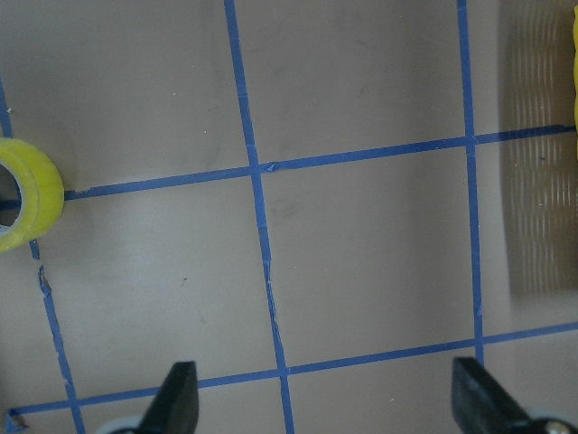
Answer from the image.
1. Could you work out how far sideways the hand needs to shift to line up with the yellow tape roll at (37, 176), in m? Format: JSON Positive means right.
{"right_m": -0.254}
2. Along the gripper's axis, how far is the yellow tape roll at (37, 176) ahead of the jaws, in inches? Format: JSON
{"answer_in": 9.8}
